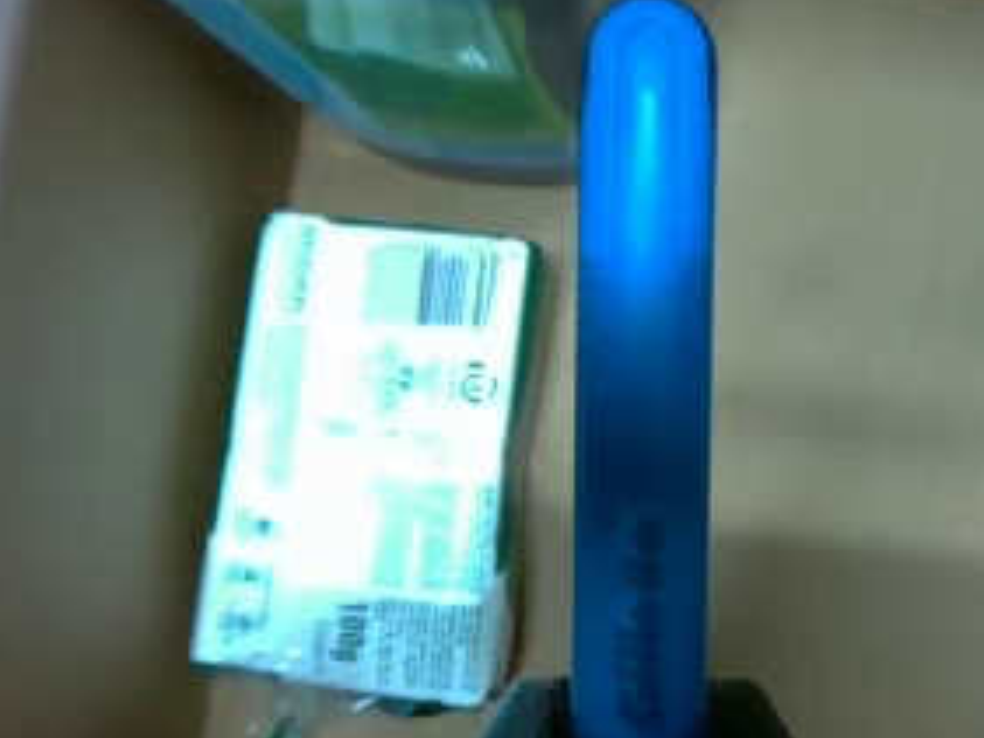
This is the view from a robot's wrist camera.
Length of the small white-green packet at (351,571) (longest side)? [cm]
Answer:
about 8.4 cm
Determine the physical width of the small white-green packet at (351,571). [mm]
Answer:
about 52 mm
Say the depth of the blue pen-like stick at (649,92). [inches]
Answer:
about 3.3 in
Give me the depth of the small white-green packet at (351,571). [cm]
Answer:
about 20.6 cm
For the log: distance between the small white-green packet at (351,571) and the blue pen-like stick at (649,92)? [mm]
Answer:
about 145 mm
